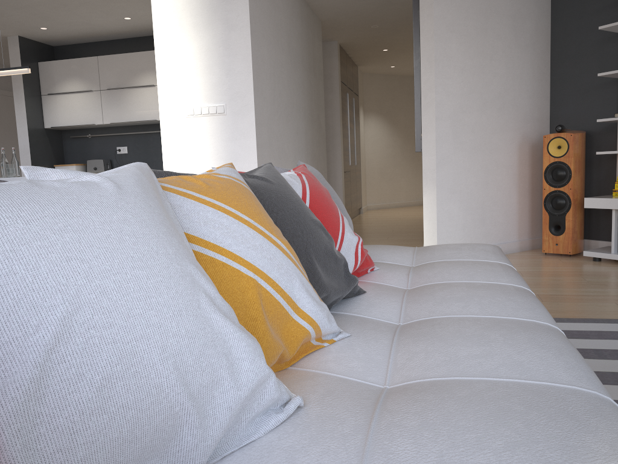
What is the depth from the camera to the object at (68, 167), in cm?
681.6
